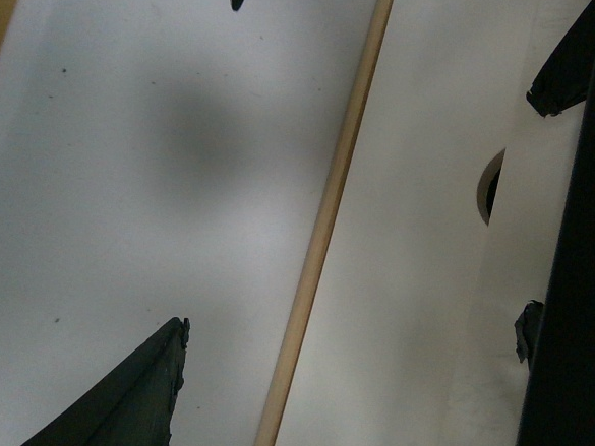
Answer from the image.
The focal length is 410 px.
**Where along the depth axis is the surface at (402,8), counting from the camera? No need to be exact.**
229 millimetres

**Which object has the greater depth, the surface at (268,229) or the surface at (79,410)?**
the surface at (268,229)

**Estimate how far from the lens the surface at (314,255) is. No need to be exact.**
229 millimetres

